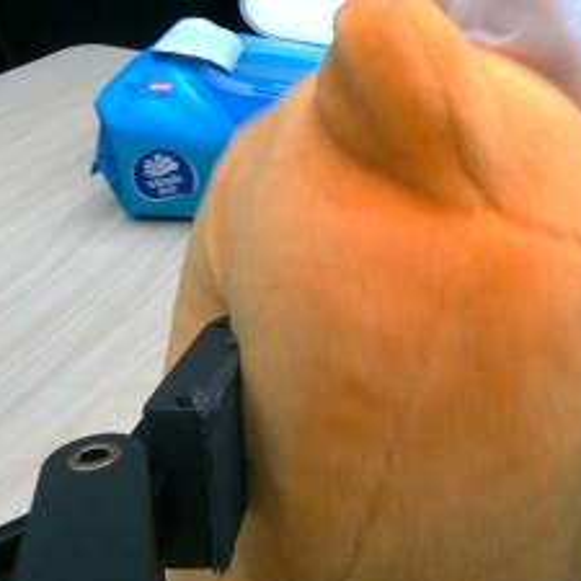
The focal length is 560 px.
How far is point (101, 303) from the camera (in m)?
0.271
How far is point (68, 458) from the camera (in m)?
0.065
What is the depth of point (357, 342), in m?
0.072
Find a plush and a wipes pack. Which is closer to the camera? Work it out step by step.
Plush: at (414, 254), depth ≈ 7.2 cm
Wipes pack: at (210, 76), depth ≈ 29.6 cm
Compare the depths: 7.2 < 29.6
Closer: plush
